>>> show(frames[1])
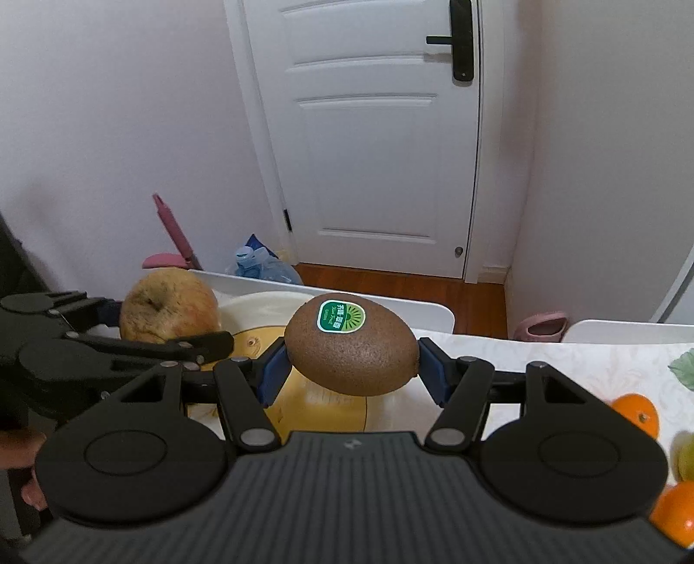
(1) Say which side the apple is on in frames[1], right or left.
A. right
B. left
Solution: B
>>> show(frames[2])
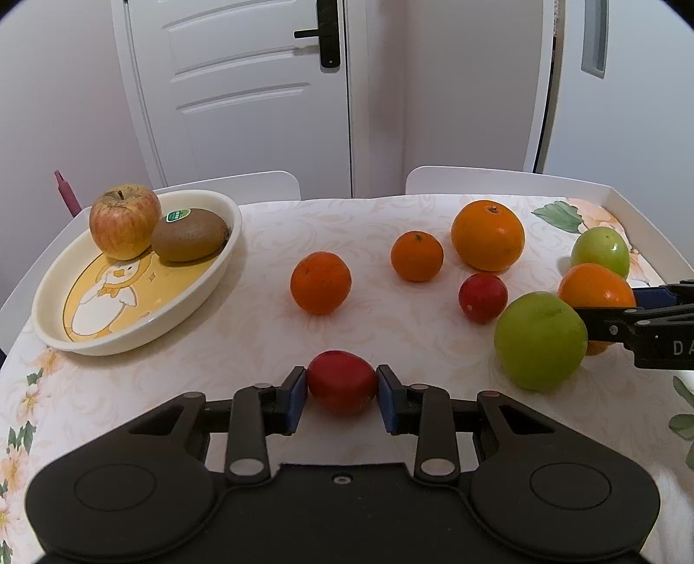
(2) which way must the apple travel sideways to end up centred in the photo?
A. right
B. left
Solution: A
